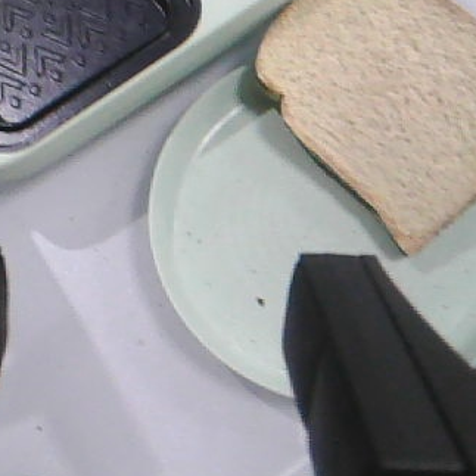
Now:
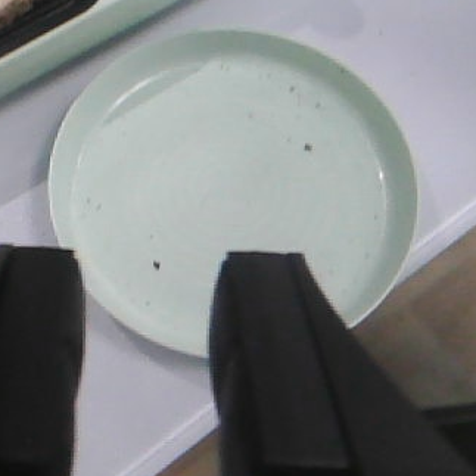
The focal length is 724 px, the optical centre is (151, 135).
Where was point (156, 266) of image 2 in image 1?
[260, 302]
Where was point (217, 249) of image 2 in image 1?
hidden
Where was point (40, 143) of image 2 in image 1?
[141, 173]
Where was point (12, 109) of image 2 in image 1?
[111, 138]
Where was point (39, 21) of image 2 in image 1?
[134, 56]
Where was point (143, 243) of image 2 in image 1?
[246, 279]
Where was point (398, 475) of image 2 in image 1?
on the gripper
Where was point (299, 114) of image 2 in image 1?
[413, 133]
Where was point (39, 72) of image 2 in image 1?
[136, 105]
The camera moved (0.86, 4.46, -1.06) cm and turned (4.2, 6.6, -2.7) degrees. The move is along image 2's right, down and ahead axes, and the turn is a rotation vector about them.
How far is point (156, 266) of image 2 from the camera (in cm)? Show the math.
In image 1: (260, 302)
Lens distortion: small
With the camera's turn undone = (260, 302) rotated by (-4.2, -6.6, 2.7) degrees = (168, 360)
Parallax in y = 360 - 266 = 94 px
Pixels from centre = 360 - 135 = 225 px
Depth = (focal length × move down - pixels from centre × move ahead) / parallax = (724 × 4.46 - 225 × (-1.06)) / 94 = (3229.04 - (-238.5)) / 94 = 3467.54 / 94 = 36.9 cm
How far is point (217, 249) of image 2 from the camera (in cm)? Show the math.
In image 1: hidden, so can't triangulate
Depth ≈ 37.0 cm
